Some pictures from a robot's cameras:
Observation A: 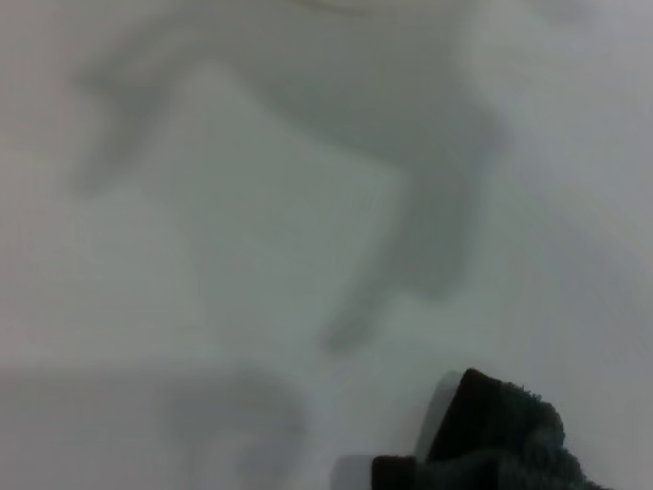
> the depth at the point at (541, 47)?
25.2 cm.
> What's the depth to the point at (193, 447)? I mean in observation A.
20.0 cm.
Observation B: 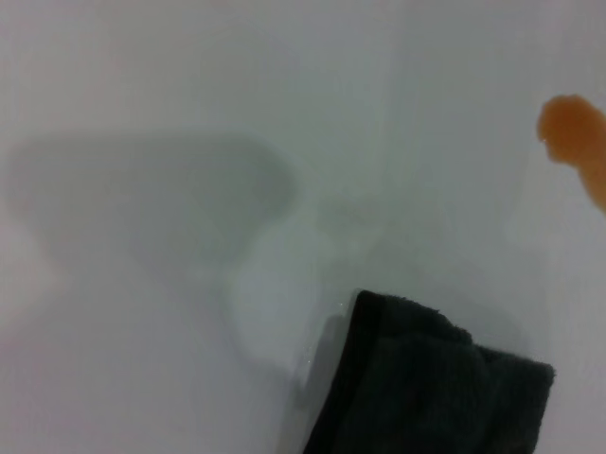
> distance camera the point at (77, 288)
22.5 cm.
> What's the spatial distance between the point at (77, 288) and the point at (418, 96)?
16.0 cm.
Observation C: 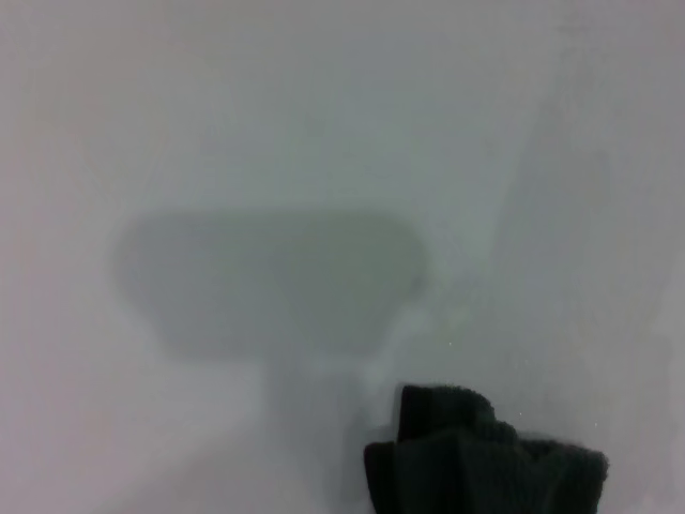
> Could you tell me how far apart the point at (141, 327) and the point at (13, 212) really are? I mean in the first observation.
4.3 cm.
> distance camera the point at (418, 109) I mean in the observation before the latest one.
24.7 cm.
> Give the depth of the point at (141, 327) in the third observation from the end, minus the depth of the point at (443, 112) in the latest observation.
-3.3 cm.
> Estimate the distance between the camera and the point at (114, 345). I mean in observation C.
22.3 cm.
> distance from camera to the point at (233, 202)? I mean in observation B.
23.3 cm.
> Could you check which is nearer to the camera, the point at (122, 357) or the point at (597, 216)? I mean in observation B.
The point at (122, 357).
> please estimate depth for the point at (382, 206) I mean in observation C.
23.3 cm.
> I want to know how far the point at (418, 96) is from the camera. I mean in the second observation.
24.7 cm.
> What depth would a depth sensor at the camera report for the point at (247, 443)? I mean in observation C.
21.7 cm.
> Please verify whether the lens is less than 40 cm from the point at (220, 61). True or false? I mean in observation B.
True.
